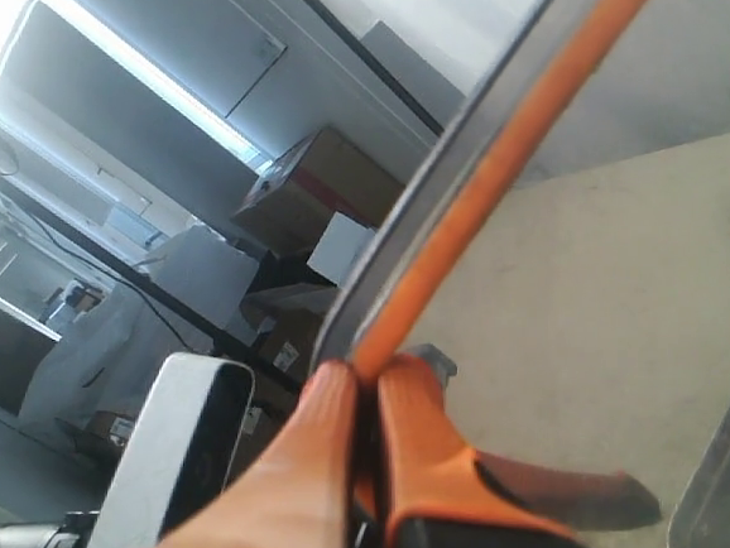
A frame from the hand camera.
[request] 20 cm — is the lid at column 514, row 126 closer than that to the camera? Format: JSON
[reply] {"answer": true}
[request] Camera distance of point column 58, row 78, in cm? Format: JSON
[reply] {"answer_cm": 270.5}
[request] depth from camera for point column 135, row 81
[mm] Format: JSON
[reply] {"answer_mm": 2519}
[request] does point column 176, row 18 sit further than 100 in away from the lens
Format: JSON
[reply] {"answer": false}
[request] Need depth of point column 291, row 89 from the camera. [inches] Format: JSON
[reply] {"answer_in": 81.3}
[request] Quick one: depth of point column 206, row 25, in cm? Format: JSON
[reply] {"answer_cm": 198.1}
